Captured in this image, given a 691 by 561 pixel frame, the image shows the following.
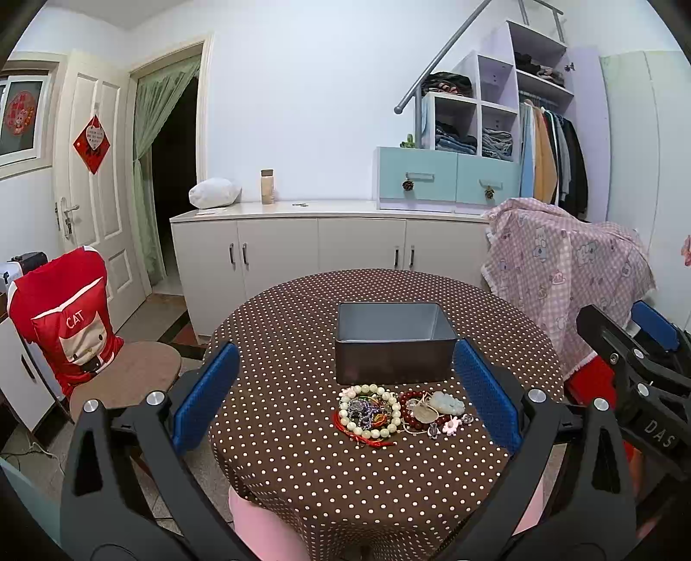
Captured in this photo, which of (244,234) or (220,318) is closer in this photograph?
(244,234)

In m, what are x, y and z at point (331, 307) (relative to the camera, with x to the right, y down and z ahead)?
(-0.029, 0.073, 0.481)

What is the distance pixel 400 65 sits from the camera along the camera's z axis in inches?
47.77

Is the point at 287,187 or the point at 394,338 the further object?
the point at 287,187

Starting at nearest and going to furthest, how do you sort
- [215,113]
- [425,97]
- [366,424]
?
[366,424], [425,97], [215,113]

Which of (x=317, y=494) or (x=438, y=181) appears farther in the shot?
(x=438, y=181)

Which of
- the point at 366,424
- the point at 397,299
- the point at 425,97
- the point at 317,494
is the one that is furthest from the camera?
the point at 425,97

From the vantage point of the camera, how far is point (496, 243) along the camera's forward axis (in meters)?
1.073

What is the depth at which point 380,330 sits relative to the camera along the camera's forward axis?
299mm

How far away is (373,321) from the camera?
317 mm

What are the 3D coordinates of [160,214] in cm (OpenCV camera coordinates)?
(-179.8, -51.0, 207.6)

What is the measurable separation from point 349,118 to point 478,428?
1524 millimetres

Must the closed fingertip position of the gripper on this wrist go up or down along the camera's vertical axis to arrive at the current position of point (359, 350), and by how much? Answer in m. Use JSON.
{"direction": "down", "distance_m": 0.055}

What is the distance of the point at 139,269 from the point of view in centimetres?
175.2

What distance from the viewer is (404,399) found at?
0.874ft

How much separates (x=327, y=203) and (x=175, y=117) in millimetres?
1584

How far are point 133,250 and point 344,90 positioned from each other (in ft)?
6.515

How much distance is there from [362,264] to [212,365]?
3.581ft

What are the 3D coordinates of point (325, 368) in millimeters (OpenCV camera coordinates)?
(-29, 132, 330)

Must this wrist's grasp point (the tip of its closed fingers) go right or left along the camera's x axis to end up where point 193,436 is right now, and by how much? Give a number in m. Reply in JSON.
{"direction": "left", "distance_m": 0.048}

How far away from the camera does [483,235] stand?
110.3 cm

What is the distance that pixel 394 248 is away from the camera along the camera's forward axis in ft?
3.741

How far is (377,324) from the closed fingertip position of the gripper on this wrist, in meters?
0.186

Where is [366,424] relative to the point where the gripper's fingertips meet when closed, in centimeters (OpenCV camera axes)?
(2.0, 12.6, 10.8)

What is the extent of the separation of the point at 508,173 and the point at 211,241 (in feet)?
4.809

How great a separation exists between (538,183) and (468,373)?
53.03 inches

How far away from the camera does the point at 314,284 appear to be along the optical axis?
57.0 cm
